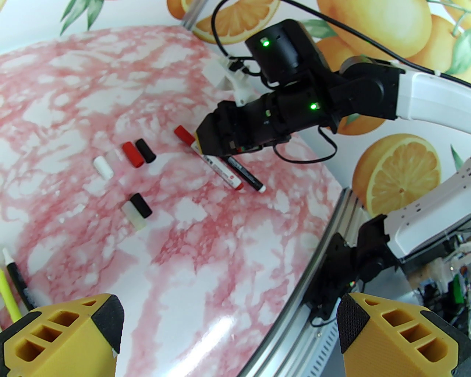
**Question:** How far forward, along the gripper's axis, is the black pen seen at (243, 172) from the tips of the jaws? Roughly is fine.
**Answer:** 0.32 m

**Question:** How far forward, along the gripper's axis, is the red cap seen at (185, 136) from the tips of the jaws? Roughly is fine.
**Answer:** 0.33 m

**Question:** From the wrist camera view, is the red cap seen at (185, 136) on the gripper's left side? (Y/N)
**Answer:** Y

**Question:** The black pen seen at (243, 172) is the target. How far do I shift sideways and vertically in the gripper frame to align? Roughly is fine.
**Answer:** 0.04 m to the right and 0.08 m down

